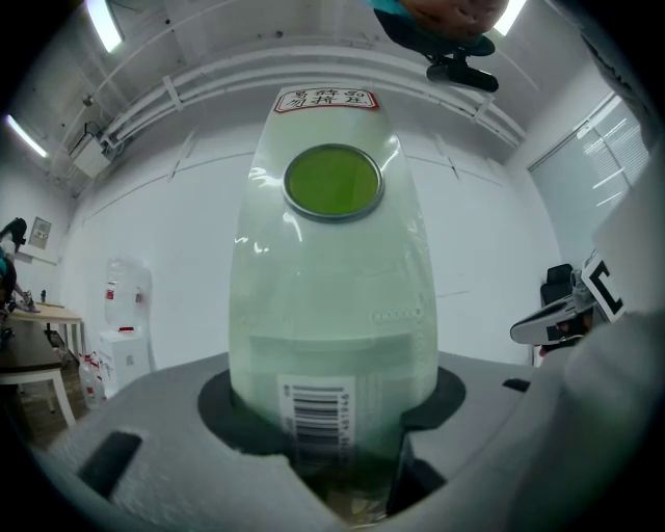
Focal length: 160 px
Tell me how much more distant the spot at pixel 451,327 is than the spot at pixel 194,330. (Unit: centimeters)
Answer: 10.8 centimeters
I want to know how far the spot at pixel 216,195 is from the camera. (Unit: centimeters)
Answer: 86.4 centimeters
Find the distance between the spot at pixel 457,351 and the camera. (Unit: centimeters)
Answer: 74.4 centimeters
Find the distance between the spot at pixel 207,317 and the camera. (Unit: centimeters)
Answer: 69.2 centimeters
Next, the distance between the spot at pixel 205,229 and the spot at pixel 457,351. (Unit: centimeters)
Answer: 174.3 centimeters
